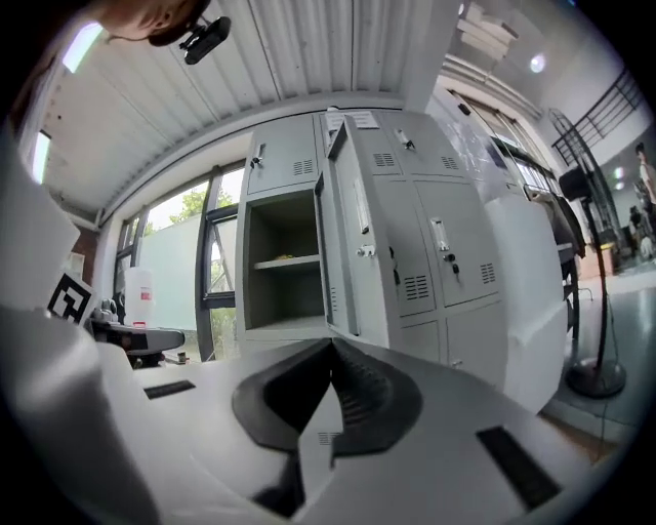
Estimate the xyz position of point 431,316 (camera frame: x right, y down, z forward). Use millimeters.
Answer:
(275, 146, 373)

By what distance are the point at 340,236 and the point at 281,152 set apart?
47.9cm

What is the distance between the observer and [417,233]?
41.8 cm

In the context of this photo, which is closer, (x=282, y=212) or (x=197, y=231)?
(x=282, y=212)

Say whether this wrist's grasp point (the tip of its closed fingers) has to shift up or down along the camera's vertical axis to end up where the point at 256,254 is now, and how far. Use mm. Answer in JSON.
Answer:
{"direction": "up", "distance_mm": 84}

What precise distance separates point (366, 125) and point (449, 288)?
0.688m

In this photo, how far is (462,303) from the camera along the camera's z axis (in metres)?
0.373

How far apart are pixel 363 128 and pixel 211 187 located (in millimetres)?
1633

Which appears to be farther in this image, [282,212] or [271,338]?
[282,212]

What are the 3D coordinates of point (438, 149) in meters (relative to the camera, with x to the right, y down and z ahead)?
(0.444, -0.475, 0.480)

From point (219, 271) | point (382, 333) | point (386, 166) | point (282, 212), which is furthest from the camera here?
point (219, 271)

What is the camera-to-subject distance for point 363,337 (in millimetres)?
228

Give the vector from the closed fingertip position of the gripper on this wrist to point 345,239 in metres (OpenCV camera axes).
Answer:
(0.035, -0.099, 0.187)

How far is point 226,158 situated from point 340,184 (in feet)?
6.181

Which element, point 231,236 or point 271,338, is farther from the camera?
point 231,236

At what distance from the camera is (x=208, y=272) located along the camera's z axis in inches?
47.62

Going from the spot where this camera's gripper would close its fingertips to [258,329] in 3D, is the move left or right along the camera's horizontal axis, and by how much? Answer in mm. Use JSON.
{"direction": "left", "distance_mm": 201}

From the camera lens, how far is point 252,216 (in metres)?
0.503

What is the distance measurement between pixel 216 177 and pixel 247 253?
1658mm

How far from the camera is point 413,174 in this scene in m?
0.457

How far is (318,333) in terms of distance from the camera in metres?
0.383

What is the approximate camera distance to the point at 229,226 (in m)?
1.325

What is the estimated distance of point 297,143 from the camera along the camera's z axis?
0.511 meters

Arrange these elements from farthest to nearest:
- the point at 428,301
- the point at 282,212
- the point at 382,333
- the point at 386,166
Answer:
the point at 282,212 → the point at 386,166 → the point at 428,301 → the point at 382,333

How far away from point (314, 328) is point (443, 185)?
63.5 cm

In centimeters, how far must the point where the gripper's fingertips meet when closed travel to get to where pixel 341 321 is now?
21.3

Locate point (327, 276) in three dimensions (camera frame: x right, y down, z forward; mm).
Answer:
(-10, 34, 409)
